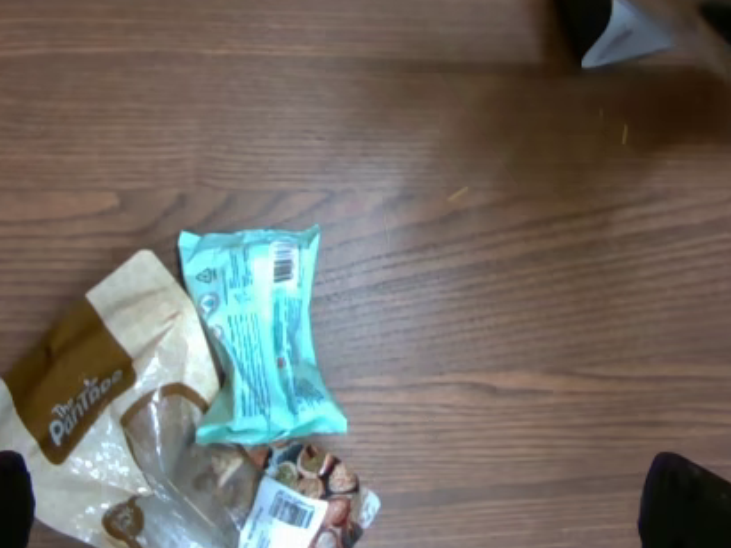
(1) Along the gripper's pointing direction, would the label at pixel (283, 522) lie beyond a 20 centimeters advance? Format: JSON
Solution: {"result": false}
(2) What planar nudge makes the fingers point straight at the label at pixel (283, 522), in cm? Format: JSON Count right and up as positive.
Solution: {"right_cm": -2.4, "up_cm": -17.8}
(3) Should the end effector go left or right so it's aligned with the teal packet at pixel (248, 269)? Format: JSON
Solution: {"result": "left"}
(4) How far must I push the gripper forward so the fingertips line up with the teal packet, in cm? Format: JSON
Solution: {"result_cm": 23.3}
